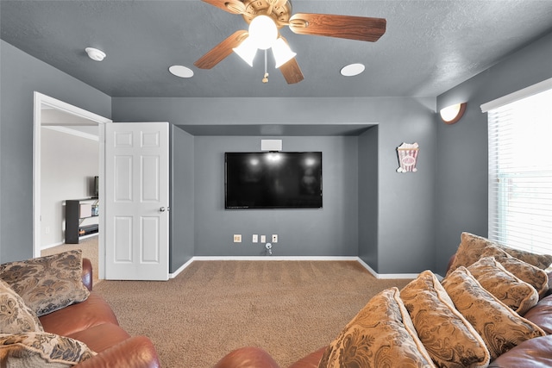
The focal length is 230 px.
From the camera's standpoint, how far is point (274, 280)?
301 centimetres

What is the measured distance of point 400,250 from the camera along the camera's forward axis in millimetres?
3123

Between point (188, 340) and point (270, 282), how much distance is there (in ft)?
4.15

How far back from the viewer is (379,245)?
10.2ft

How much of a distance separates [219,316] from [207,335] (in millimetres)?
276

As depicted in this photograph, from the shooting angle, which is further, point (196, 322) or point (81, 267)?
point (196, 322)

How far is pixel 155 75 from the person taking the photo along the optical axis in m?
2.52

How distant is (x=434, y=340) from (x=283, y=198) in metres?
3.08

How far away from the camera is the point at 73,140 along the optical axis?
5.28 meters

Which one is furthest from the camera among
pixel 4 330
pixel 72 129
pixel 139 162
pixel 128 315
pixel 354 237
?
pixel 72 129

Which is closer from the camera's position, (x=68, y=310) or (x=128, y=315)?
(x=68, y=310)

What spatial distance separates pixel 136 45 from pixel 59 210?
476 centimetres

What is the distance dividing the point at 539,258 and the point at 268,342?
6.20 ft

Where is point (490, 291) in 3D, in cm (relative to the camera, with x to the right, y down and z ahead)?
(99, 50, 107)

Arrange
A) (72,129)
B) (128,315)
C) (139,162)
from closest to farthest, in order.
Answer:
(128,315) → (139,162) → (72,129)

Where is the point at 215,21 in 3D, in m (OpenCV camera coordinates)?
(-0.44, -1.19, 1.69)

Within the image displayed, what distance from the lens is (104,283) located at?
2.89m

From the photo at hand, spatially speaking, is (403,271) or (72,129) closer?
(403,271)

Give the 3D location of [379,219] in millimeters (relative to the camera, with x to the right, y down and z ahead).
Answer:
(1391, 477, 3115)

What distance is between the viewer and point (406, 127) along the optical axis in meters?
3.13

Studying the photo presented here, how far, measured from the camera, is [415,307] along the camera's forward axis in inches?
32.9

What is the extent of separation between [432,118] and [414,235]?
1610 millimetres

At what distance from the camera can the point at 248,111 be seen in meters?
3.15
